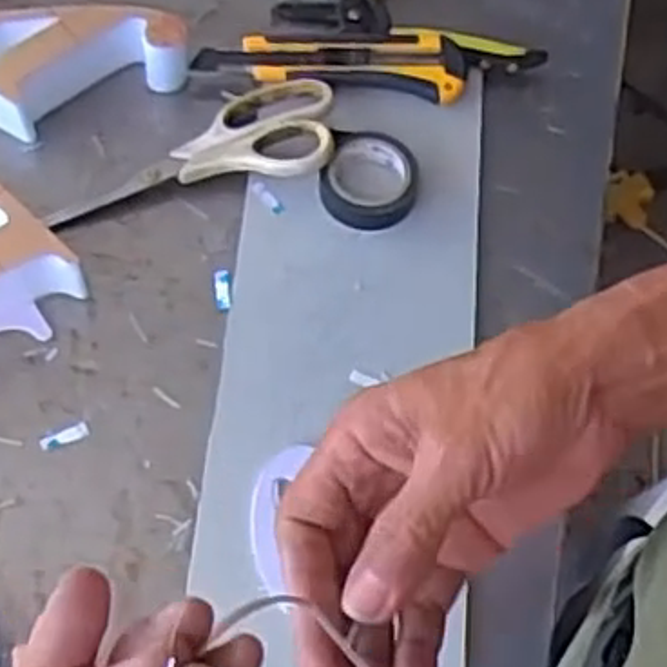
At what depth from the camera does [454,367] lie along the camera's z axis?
1.258 feet

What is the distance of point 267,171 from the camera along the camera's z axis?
64.8 centimetres

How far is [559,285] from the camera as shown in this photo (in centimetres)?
64.5

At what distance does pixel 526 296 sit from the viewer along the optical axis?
2.100ft

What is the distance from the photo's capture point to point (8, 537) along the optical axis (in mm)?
565

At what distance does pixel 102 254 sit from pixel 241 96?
0.133 metres

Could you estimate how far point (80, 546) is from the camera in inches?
22.15

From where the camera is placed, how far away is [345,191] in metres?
0.660

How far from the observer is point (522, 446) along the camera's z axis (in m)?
0.362

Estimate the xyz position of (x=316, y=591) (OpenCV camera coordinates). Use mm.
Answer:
(-6, 88, 377)

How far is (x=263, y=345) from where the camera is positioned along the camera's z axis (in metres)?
0.608

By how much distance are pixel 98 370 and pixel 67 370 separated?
1.7 centimetres

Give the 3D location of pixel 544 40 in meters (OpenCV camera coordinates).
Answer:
(0.136, -0.188, 0.717)

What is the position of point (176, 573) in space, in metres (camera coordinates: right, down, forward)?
(-0.079, 0.121, 0.555)

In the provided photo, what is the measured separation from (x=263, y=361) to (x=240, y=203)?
0.111m
